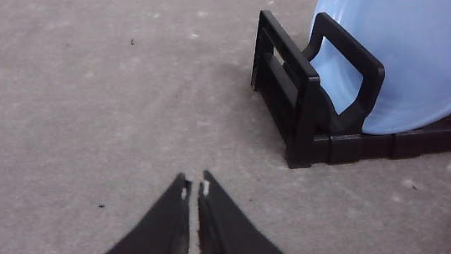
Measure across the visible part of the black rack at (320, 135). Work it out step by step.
Real size: about 10.1 cm
Edges: (344, 30), (356, 160)
Size in pixels = sqrt((356 - 344)^2 + (160 - 30)^2) = 131 px
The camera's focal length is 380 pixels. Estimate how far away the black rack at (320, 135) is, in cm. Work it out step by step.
Depth = focal length * real size / size in pixels = 380 * 10.1 / 131 = 29.3 cm
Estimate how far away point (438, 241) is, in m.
0.234
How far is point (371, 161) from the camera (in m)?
0.294
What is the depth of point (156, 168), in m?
0.285
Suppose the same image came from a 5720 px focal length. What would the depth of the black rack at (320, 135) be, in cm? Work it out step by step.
Depth = focal length * real size / size in pixels = 5720 * 10.1 / 131 = 441.0 cm
